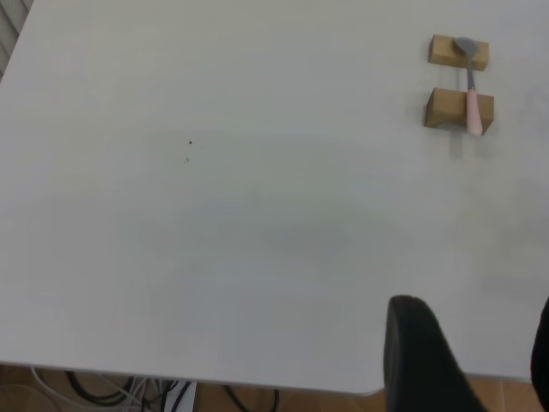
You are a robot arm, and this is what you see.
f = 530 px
Point to a spoon, then give the depth in cm.
(472,98), 52 centimeters
How far apart are the point at (137,369) and the point at (484,240) in real space, point to point? A rough figure will do.
~33 centimeters
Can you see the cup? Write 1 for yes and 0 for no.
0
Do you think the point at (342,69) or the point at (77,270) is closer to the camera?
the point at (77,270)
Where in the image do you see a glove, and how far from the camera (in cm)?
I can't answer that: there isn't a glove in the photo.
